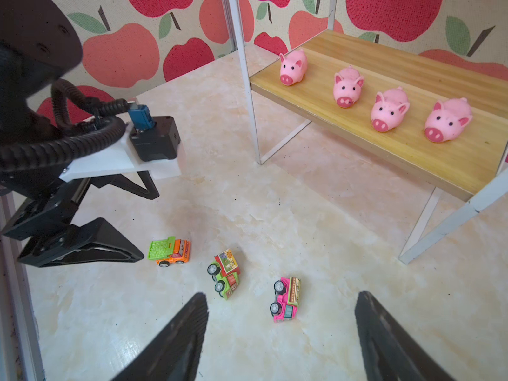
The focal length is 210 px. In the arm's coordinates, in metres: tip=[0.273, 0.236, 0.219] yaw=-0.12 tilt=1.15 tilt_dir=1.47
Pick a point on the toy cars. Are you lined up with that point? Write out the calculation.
Toy cars: pixel (226, 275)
Spot straight below the gripper: (286, 342)
Error right in the picture ≈ -0.076 m
Error up in the picture ≈ 0.066 m
Picture right, in the arm's axes = (cos(yaw), sin(yaw)) = (cos(-0.12), sin(-0.12)) = (0.993, -0.120)
Picture up, in the arm's axes = (-sin(yaw), cos(yaw)) = (0.120, 0.993)
Move = error right · picture right + error up · picture up = -0.076 · (0.993, -0.120) + 0.066 · (0.120, 0.993) = (-0.068, 0.075) m
New position = tip + move = (0.273, 0.236) + (-0.068, 0.075) = (0.205, 0.311) m
Length of the move = √((-0.068)² + 0.075²) = 0.101 m
Lined up (within 0.02 m)? 0.101 ≥ 0.02, so no
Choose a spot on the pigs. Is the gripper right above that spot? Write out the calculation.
Pigs: pixel (388, 110)
Spot straight below the gripper: (286, 342)
Error right in the picture ≈ 0.108 m
Error up in the picture ≈ 0.160 m
Picture right, in the arm's axes = (cos(yaw), sin(yaw)) = (cos(-0.12), sin(-0.12)) = (0.993, -0.120)
Picture up, in the arm's axes = (-sin(yaw), cos(yaw)) = (0.120, 0.993)
Move = error right · picture right + error up · picture up = 0.108 · (0.993, -0.120) + 0.160 · (0.120, 0.993) = (0.126, 0.146) m
New position = tip + move = (0.273, 0.236) + (0.126, 0.146) = (0.399, 0.382) m
Length of the move = √(0.126² + 0.146²) = 0.193 m
Lined up (within 0.02 m)? 0.193 ≥ 0.02, so no
